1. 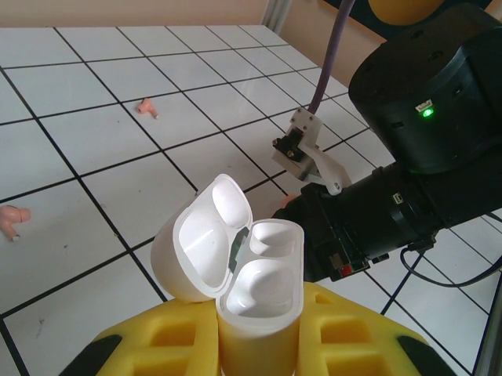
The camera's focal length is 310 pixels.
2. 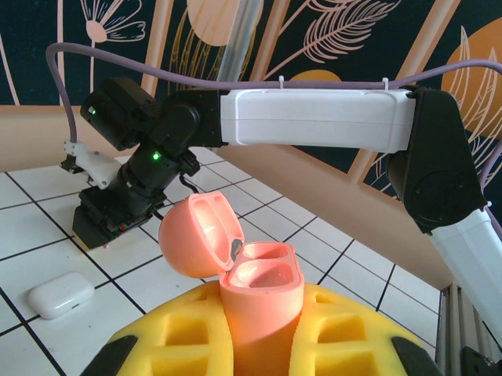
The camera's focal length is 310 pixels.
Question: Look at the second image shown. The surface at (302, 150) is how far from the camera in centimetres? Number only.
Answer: 81.5

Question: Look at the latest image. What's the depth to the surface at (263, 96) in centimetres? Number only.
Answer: 29.9

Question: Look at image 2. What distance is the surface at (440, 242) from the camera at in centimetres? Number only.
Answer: 30.9

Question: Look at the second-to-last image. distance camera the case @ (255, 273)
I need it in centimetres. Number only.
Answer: 8.5

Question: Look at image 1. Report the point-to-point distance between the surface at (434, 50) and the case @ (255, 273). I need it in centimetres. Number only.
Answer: 13.6

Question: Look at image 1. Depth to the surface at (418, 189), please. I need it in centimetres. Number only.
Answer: 19.9

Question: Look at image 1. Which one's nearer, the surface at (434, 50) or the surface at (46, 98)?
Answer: surface at (434, 50)

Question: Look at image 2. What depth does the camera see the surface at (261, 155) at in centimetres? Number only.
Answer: 88.2

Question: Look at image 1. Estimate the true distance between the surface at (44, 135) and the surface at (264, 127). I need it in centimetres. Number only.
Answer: 28.8

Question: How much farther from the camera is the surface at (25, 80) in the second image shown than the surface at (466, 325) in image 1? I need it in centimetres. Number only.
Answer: 13.4

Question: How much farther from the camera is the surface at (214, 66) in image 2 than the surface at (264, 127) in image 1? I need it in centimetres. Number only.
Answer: 34.8

